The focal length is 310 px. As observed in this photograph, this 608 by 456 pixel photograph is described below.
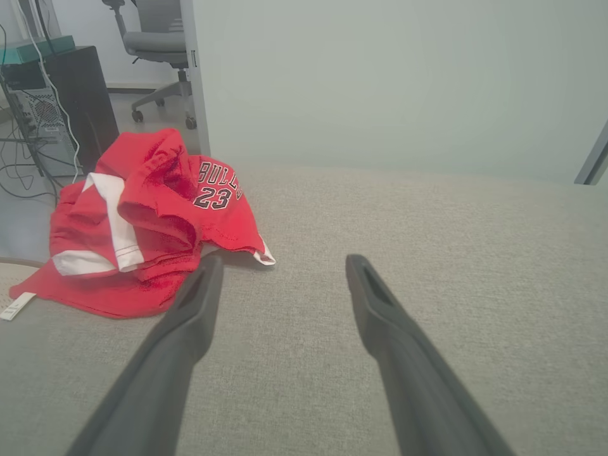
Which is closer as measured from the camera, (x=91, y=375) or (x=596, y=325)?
(x=91, y=375)

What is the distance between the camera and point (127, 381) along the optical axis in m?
0.059

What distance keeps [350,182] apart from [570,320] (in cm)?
30.4

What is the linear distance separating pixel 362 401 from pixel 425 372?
0.172 m

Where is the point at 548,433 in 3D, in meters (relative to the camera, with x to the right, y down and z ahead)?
(0.162, 0.136, 0.197)

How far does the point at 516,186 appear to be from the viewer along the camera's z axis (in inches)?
18.74

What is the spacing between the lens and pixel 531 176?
823 mm

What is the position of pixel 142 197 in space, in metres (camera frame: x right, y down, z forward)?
(-0.129, -0.025, 0.243)

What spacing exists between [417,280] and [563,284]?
0.459 feet

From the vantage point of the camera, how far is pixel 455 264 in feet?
1.019

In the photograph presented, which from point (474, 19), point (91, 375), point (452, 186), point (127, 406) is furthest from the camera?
point (474, 19)

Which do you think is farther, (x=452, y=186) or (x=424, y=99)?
(x=424, y=99)

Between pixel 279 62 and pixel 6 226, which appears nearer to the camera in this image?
pixel 279 62

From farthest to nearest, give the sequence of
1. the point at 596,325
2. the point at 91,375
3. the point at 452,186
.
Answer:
the point at 452,186 → the point at 596,325 → the point at 91,375

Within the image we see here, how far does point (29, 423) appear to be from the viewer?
193 millimetres

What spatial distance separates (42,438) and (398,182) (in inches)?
18.98

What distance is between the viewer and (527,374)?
0.225 metres

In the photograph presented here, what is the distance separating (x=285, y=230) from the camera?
35.2cm

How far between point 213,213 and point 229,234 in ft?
0.093

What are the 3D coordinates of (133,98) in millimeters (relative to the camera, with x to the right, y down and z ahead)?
(-1482, -1132, 2659)

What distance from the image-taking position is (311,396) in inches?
8.28

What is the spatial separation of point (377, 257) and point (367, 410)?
0.149 meters

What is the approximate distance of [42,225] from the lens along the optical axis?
103.4cm
